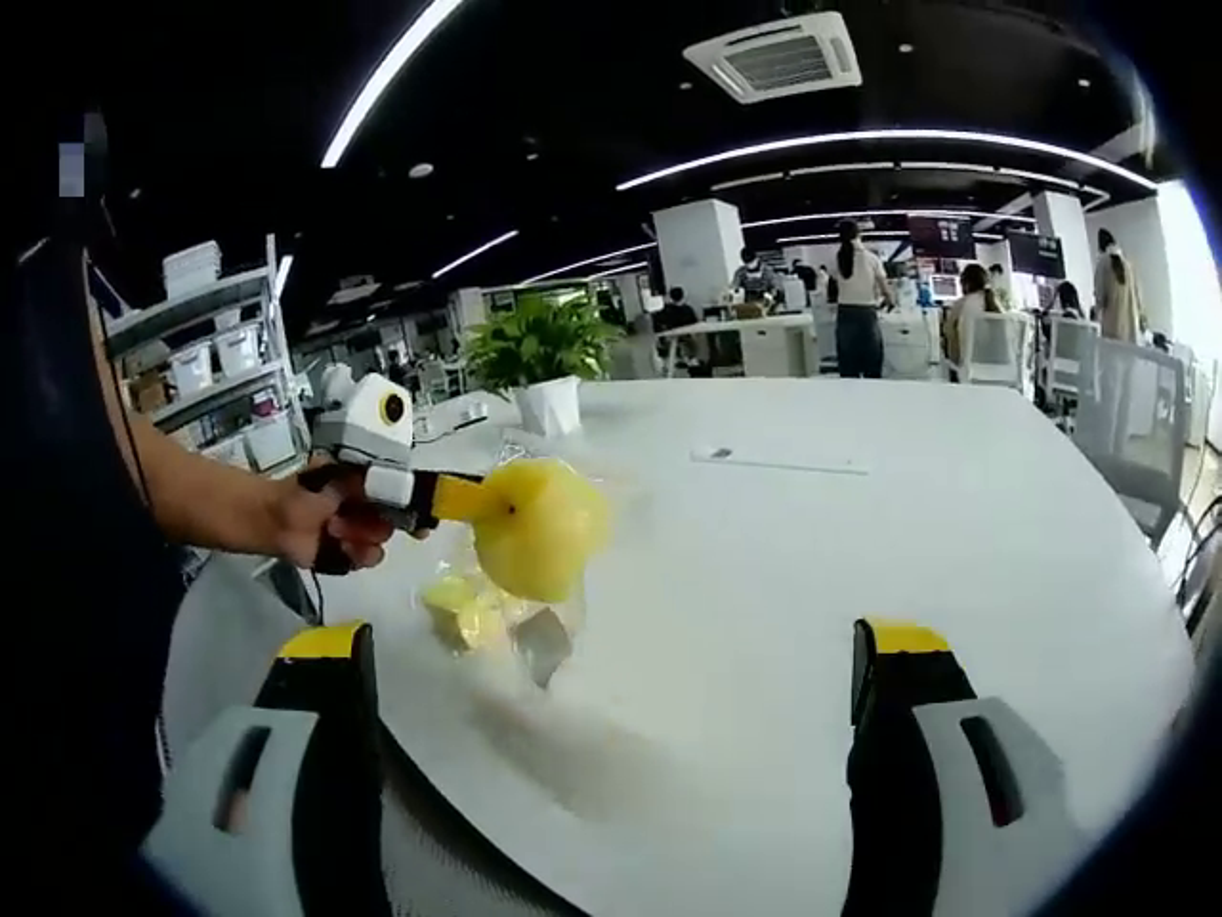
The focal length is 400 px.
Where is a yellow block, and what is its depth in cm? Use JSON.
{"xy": [537, 528], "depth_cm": 20.7}
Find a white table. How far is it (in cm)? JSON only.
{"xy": [860, 554], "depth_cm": 34.4}
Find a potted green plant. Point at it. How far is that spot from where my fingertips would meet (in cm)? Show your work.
Where the fingertips would meet: at (646, 616), depth ≈ 12.8 cm
Potted green plant: at (541, 354), depth ≈ 86.3 cm
Forward = object depth - fingertip depth = 86.3 - 12.8 = 73.5 cm
Right of the fingertips ≈ -17.0 cm
Down from the fingertips ≈ -27.2 cm
Distance = √(forward² + right² + down²) = √(73.5² + (-17.0)² + (-27.2)²) = 80.2 cm
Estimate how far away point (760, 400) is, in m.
0.959
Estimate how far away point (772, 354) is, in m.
3.042
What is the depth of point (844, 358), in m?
2.350
